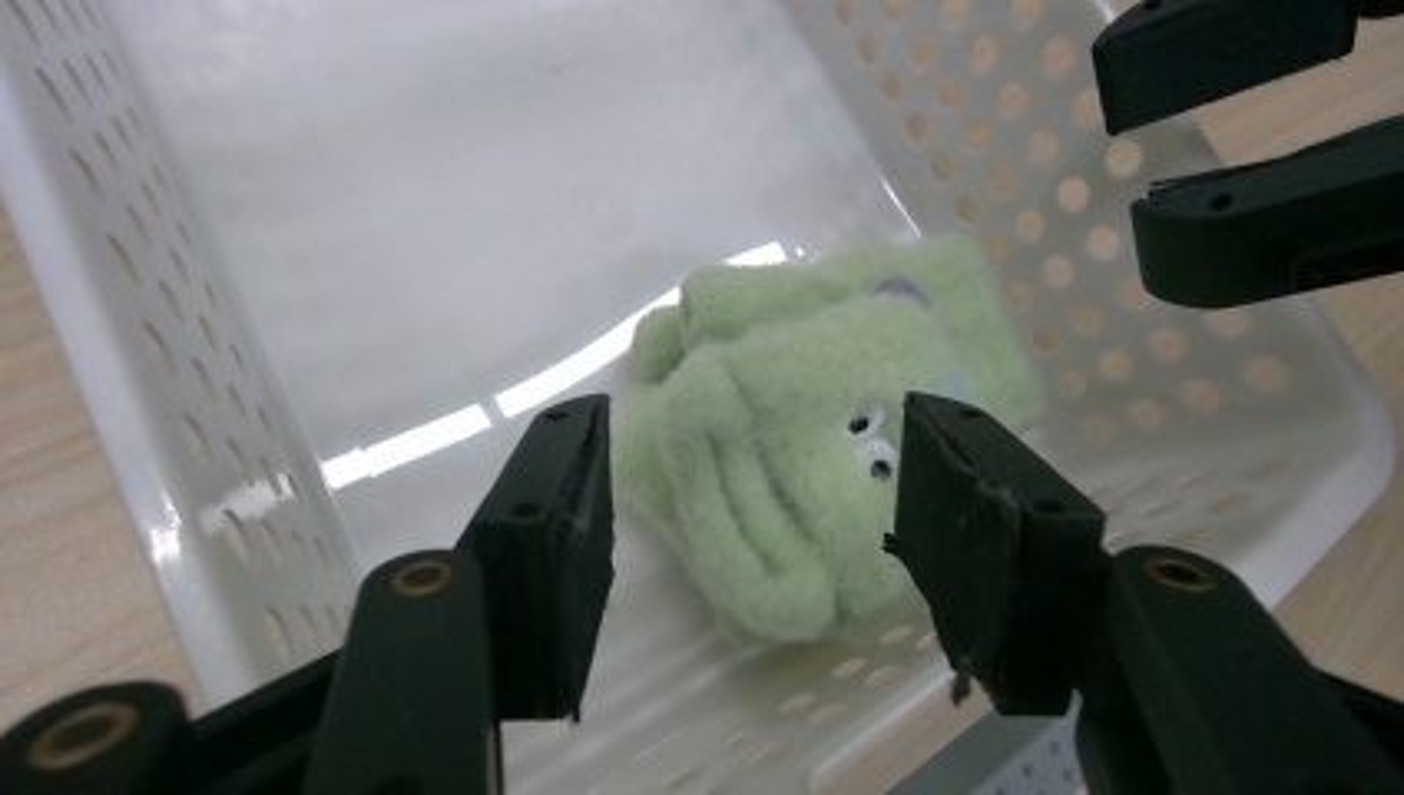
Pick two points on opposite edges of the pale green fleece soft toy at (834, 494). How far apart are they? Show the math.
Real span ≈ 8.3 cm
Edge pixels: (807, 265), (850, 623)
Apparent span = sqrt((850 - 807)^2 + (623 - 265)^2) = 361 px
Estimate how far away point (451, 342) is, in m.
0.187
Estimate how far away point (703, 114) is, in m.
0.229
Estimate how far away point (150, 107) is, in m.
0.180
